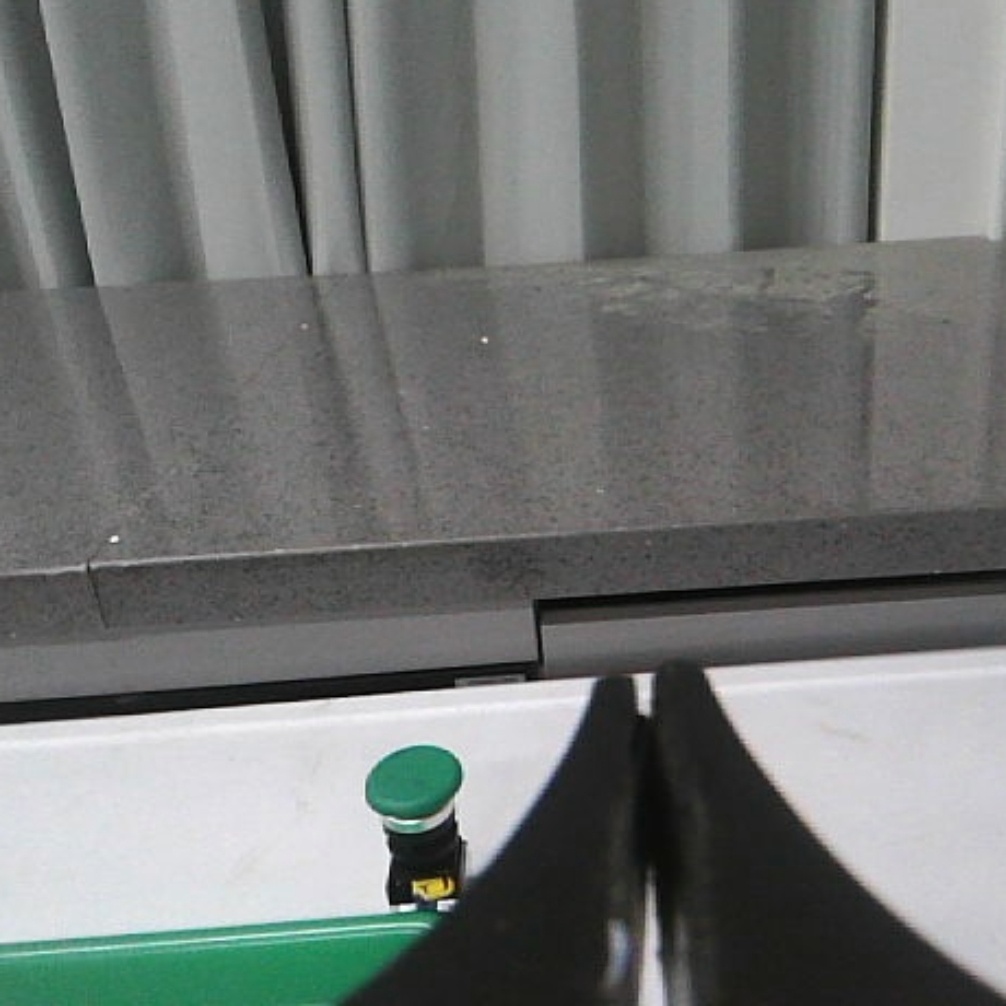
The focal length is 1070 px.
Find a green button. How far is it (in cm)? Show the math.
Pixel: (414, 781)
Edge pixels: (366, 782), (460, 782)
Span in the image = 460 − 366 = 94 px
True span ≈ 3.7 cm
Depth = focal length × true span / span in the image = 1070 × 3.7 / 94 = 42.1 cm
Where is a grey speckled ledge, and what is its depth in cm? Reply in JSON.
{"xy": [477, 438], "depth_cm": 69.3}
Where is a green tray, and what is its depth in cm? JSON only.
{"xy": [283, 963], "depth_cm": 42.3}
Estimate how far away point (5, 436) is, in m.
0.733
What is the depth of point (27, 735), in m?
0.589
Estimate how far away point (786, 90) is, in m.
1.113
